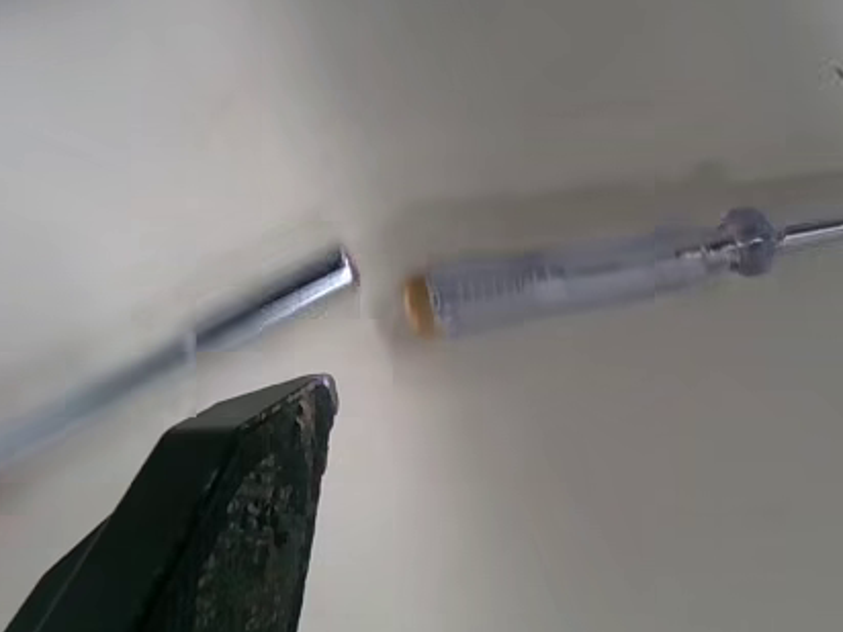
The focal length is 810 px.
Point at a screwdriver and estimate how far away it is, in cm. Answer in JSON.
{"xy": [467, 297], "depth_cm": 14.8}
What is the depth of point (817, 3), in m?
0.157
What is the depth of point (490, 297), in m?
0.148
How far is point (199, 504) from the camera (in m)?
0.066
